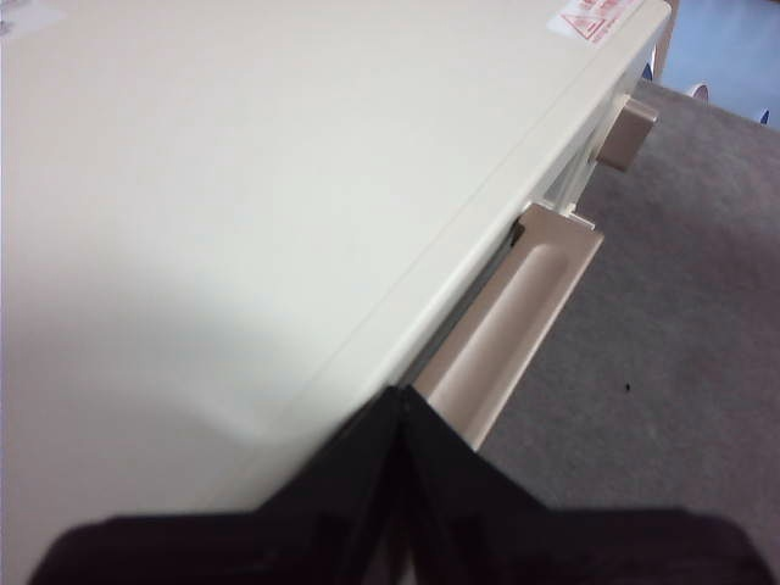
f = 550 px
How far to go forward till I'm level with the beige handle at (472,374)? Answer in a sentence.
=> Only counting the approach direction, the beige handle at (472,374) is forward of the fingertip plane by 2.4 centimeters.
hand lined up w/ the beige handle at (472,374) to within 3 centimeters? (yes/no)
=> yes
